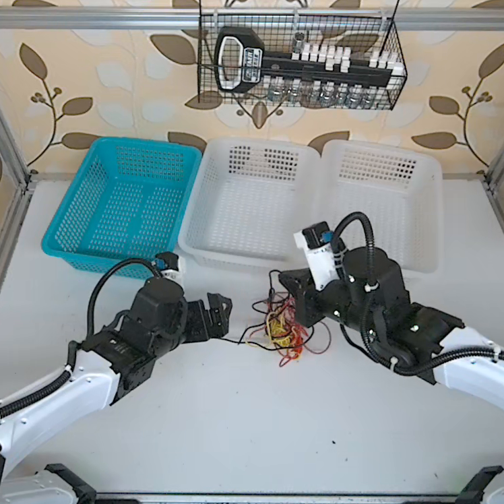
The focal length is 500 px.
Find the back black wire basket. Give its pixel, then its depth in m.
(257, 48), 0.831 m
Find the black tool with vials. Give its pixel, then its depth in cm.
(319, 73), 83.8 cm
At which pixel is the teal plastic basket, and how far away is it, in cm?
(129, 202), 117.6 cm
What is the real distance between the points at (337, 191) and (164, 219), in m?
0.420
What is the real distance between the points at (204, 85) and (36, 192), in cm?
54.0
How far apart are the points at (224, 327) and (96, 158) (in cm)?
57.6
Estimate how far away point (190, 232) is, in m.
1.015
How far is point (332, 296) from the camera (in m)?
0.698
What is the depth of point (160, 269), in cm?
76.3
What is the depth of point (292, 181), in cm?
118.9
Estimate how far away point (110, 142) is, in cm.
116.1
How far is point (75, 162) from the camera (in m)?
1.133
